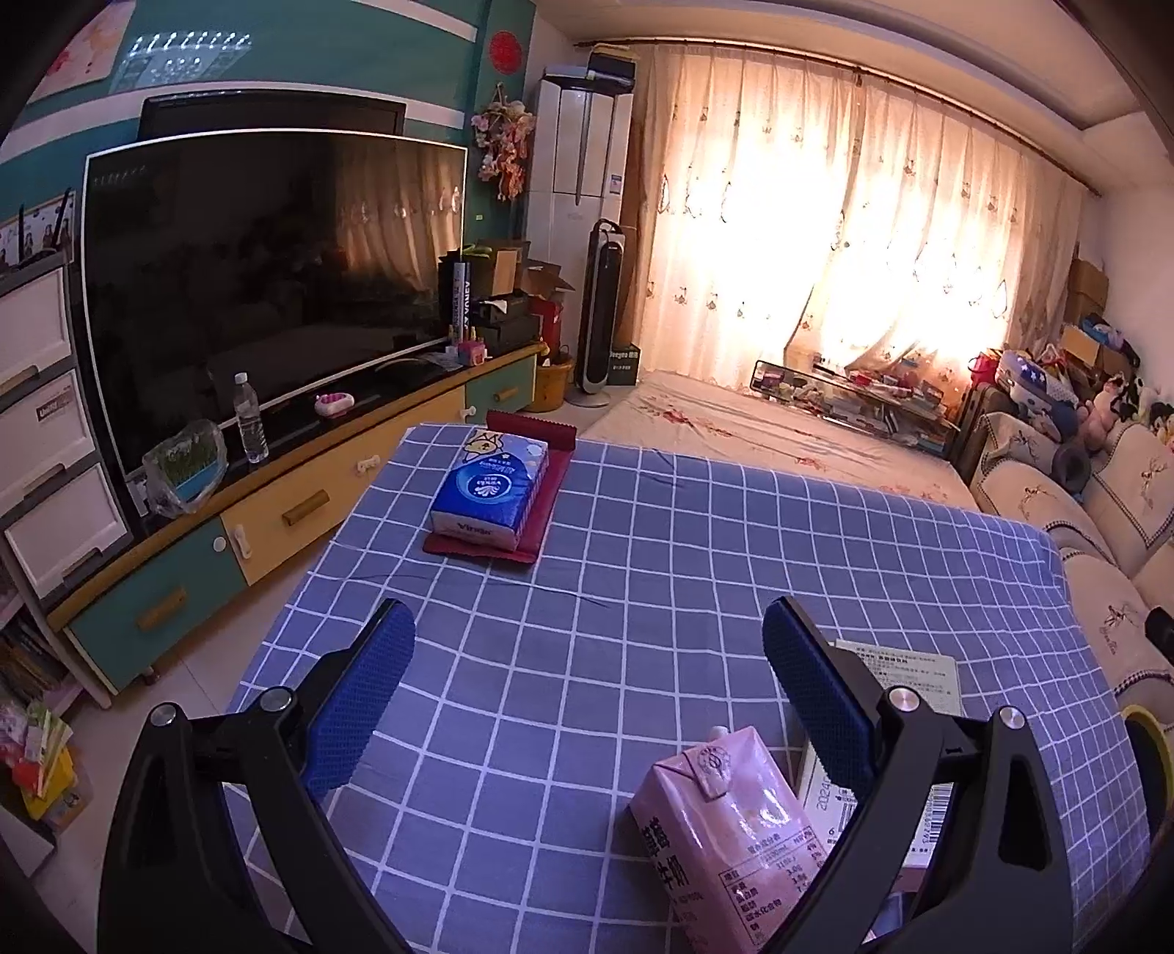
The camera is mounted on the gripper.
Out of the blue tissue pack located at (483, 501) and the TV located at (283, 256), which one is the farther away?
The TV sits farther back.
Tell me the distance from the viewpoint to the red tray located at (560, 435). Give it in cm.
Maybe 30.8 cm.
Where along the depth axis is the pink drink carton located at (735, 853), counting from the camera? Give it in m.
Close to 0.087 m.
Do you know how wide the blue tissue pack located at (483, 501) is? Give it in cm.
Somewhere near 5.4 cm.
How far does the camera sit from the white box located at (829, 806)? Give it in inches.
4.2 in or so.
